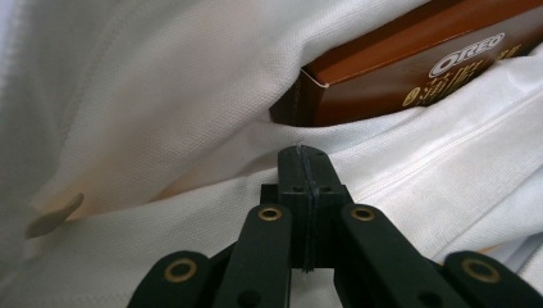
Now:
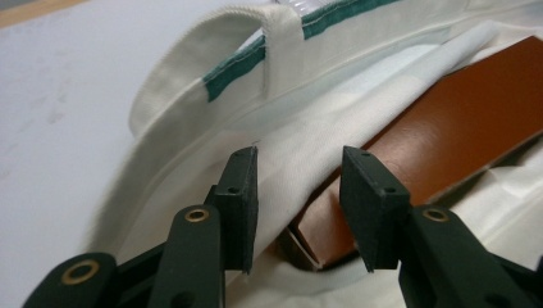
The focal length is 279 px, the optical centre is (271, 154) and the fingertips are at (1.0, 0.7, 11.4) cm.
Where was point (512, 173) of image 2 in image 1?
[519, 62]
